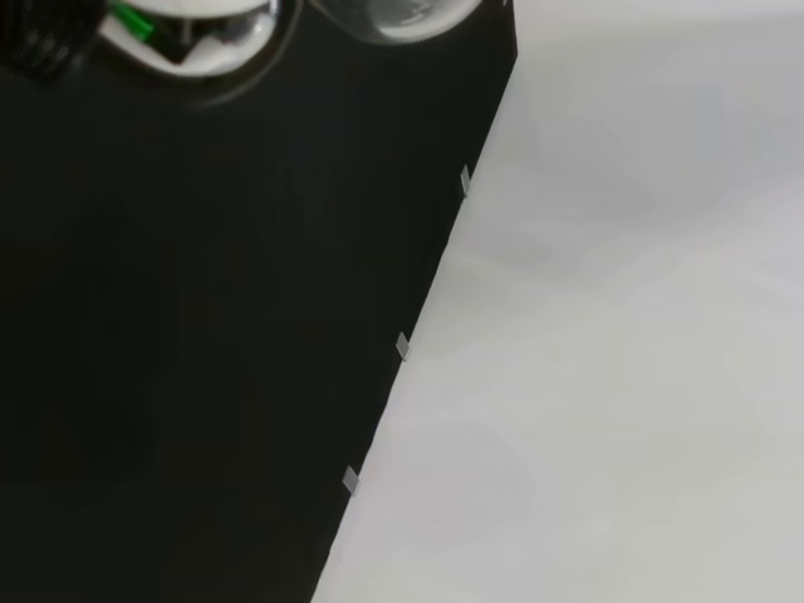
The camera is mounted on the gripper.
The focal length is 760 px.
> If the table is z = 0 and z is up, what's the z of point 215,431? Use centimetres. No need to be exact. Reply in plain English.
Measured up from the table, point 215,431 is at 0 cm.
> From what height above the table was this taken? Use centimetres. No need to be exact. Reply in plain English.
The lens's height over the table is 30 cm.
